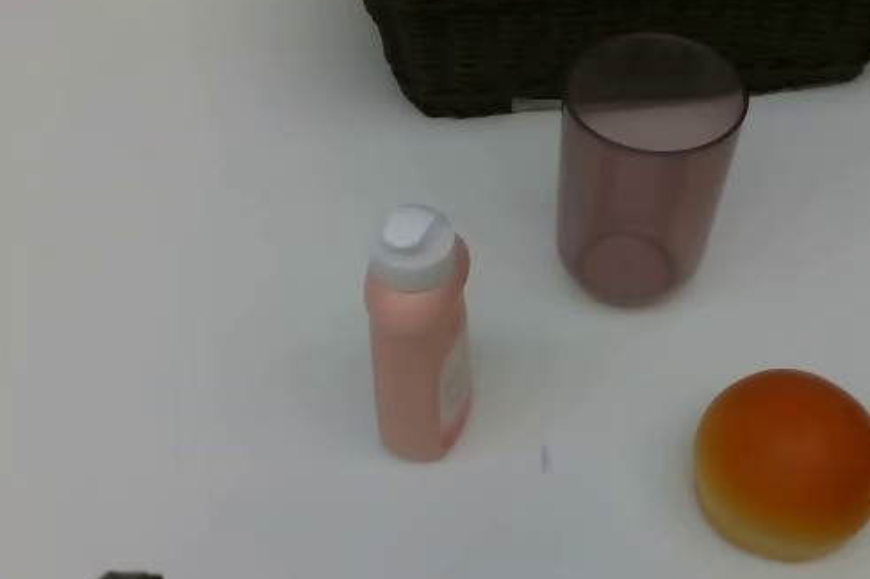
The camera is separated from the pink bottle by 0.352 meters.
Edge to edge, the pink bottle spans 0.035 meters.
